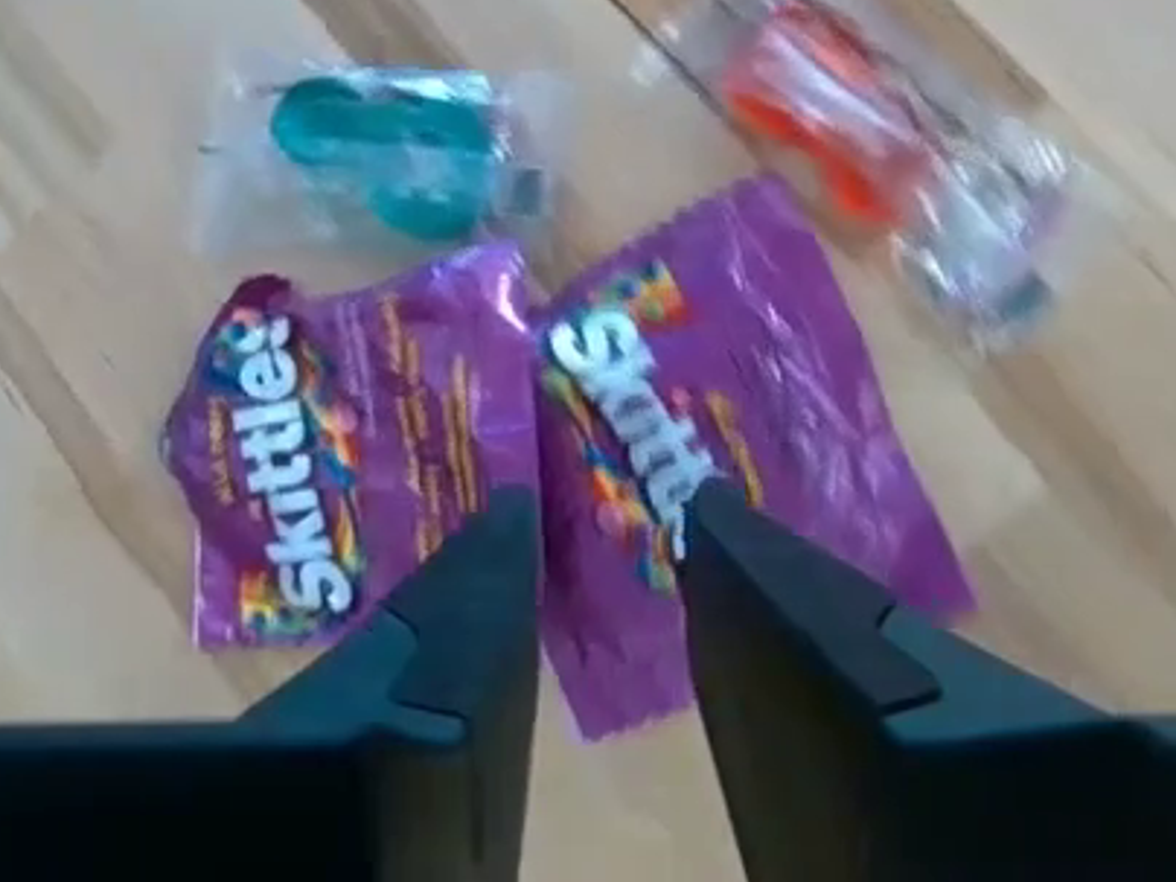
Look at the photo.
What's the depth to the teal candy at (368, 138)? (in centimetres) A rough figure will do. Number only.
18
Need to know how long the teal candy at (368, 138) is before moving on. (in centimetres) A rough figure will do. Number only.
4
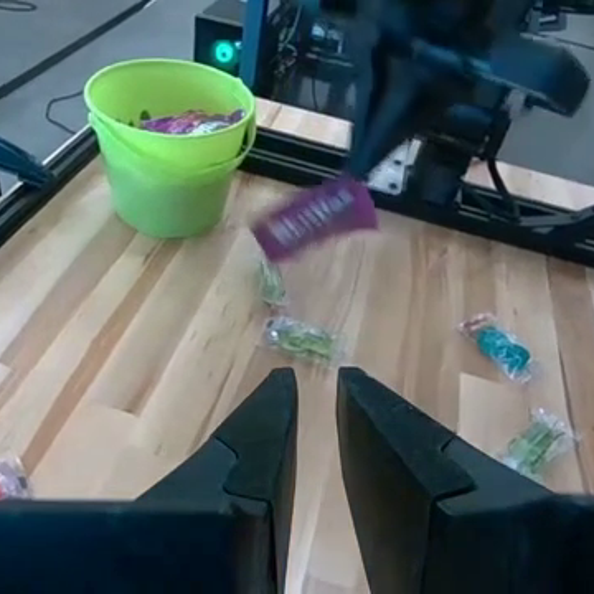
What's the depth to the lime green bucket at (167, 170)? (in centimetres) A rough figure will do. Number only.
44
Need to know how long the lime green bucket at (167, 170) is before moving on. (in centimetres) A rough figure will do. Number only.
18
